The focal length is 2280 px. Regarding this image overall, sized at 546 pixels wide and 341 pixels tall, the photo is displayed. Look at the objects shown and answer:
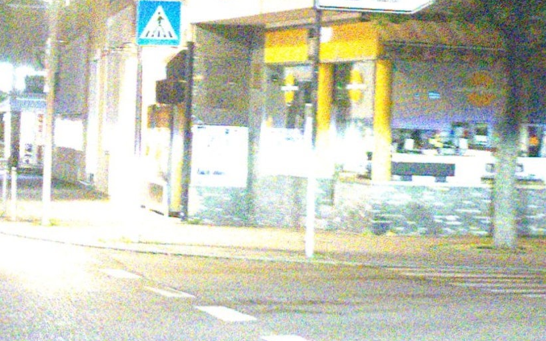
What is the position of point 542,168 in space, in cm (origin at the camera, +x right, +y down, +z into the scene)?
(396, -3, 3361)

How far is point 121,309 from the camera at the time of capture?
1797 cm

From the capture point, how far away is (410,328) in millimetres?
16122

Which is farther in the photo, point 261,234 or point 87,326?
point 261,234

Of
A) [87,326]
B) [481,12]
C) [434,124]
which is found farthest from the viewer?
[434,124]

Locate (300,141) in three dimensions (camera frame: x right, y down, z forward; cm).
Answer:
(47, -50, 3913)

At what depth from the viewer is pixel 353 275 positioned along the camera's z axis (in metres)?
23.2

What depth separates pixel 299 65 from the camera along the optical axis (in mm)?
38420

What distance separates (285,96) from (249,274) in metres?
15.5

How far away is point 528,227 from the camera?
28.6 metres

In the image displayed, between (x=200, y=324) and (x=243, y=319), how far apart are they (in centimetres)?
53

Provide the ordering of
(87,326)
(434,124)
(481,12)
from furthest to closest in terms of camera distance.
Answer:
(434,124) → (481,12) → (87,326)

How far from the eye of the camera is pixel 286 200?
38.2 meters

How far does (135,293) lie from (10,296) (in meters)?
1.10

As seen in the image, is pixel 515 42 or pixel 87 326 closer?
pixel 87 326

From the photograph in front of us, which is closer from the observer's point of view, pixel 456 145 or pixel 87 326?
pixel 87 326

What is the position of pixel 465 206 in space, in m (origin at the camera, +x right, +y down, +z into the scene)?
(2.77, 0.51, 32.98)

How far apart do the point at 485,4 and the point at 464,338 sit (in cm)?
1705

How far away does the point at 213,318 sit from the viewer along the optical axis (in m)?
17.0

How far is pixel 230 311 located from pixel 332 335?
2273mm

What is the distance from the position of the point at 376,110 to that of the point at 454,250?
5.80 meters

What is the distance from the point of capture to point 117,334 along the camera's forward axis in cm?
1564

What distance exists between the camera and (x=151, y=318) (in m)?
17.0
